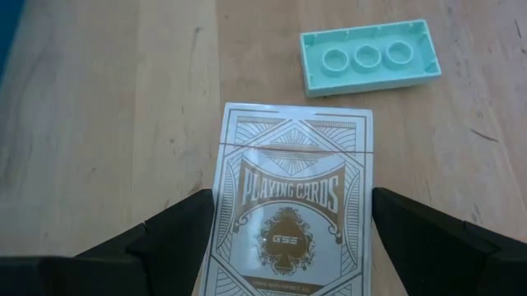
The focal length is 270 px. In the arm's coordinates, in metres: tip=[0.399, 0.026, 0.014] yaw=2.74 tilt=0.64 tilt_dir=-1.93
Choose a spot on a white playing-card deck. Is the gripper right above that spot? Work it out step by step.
White playing-card deck: at (290, 205)
Going straight down, the gripper lands at: (290, 197)
Error right in the image ≈ 0.000 m
Error up in the image ≈ -0.003 m
Image right, in the arm's axes = (cos(yaw), sin(yaw)) = (cos(2.74), sin(2.74)) = (-0.920, 0.391)
Image up, in the arm's axes = (-sin(yaw), cos(yaw)) = (-0.391, -0.920)
Move = error right · image right + error up · image up = 0.000 · (-0.920, 0.391) + (-0.003) · (-0.391, -0.920) = (0.001, 0.003) m
Target = tip + move = (0.399, 0.026) + (0.001, 0.003) = (0.400, 0.029) m
Distance to move = √(0.001² + 0.003²) = 0.003 m
Lined up (within 0.02 m)? 0.003 < 0.02, so yes
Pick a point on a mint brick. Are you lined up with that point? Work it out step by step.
Mint brick: at (371, 57)
Going straight down, the gripper lands at: (290, 197)
Error right in the image ≈ 0.044 m
Error up in the image ≈ 0.071 m
Image right, in the arm's axes = (cos(yaw), sin(yaw)) = (cos(2.74), sin(2.74)) = (-0.920, 0.391)
Image up, in the arm's axes = (-sin(yaw), cos(yaw)) = (-0.391, -0.920)
Move = error right · image right + error up · image up = 0.044 · (-0.920, 0.391) + 0.071 · (-0.391, -0.920) = (-0.068, -0.048) m
Target = tip + move = (0.399, 0.026) + (-0.068, -0.048) = (0.331, -0.022) m
Distance to move = √((-0.068)² + (-0.048)²) = 0.083 m
Lined up (within 0.02 m)? 0.083 ≥ 0.02, so no
